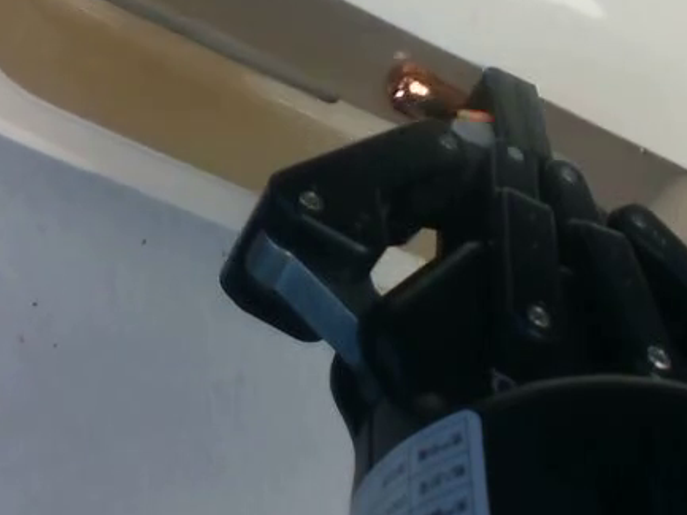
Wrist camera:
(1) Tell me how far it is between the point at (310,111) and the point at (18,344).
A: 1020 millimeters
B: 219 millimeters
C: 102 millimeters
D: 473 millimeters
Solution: B
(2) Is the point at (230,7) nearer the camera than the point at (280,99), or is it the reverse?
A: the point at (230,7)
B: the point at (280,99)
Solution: A
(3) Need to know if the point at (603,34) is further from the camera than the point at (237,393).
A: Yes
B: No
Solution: B
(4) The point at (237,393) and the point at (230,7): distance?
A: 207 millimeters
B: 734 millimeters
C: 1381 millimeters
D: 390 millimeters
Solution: D
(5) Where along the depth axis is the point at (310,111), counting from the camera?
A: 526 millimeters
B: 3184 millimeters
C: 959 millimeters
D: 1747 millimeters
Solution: A
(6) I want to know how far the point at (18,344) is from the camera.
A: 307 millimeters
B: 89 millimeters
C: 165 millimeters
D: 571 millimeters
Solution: D
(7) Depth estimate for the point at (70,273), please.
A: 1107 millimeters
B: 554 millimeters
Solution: B
